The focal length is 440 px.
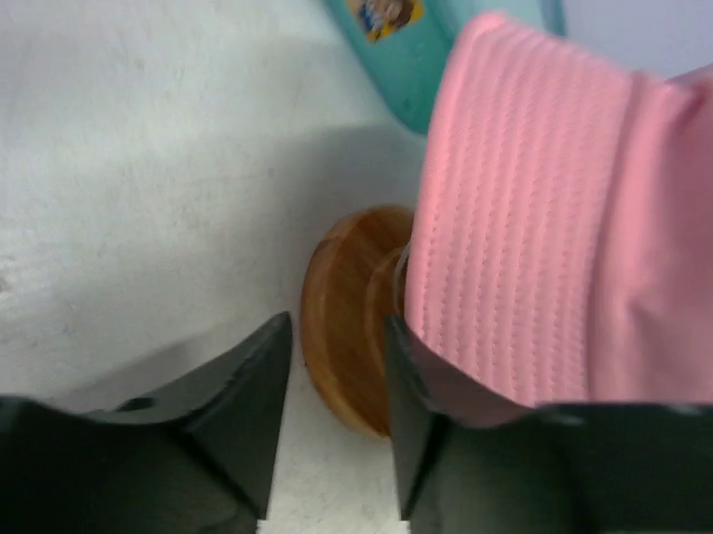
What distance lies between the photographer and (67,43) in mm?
179

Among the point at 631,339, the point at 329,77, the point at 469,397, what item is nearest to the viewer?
the point at 469,397

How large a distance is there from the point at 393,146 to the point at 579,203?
0.19 meters

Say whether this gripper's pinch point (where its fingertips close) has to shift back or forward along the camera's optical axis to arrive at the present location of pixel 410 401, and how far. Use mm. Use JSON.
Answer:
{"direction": "back", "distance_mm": 67}

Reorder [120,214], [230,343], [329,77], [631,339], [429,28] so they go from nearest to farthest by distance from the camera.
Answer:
[631,339], [120,214], [230,343], [429,28], [329,77]

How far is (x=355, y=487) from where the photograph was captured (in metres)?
0.26

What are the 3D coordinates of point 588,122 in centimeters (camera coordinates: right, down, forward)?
(9.4, -5.9, 17.3)

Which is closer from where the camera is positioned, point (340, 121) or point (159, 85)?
point (159, 85)

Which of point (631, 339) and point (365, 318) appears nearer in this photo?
point (631, 339)

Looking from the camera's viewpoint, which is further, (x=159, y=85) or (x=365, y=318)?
(x=365, y=318)

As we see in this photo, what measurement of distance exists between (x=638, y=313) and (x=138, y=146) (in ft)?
0.71

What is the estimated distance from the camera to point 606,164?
0.17 m

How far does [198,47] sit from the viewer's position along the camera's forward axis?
223 millimetres

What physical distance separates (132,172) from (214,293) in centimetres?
6.5

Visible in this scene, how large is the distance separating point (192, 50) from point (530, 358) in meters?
0.21

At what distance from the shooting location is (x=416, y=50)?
272 mm

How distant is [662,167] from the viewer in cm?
17.0

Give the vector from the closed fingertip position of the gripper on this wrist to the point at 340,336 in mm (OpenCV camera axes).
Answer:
(-3, 19, 94)

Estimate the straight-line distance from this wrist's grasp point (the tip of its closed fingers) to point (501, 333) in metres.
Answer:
0.07

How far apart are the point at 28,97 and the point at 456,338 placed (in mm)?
189

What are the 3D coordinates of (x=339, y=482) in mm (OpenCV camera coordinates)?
(-9, 123, 254)

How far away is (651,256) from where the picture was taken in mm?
164

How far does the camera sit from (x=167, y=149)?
0.20m

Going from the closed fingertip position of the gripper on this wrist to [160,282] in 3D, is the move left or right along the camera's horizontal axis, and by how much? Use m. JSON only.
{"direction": "left", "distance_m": 0.081}

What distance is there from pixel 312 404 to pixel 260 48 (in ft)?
0.68

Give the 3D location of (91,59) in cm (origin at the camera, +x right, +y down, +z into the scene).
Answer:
(-11.2, -9.1, 18.5)

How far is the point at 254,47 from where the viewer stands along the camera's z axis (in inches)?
9.78
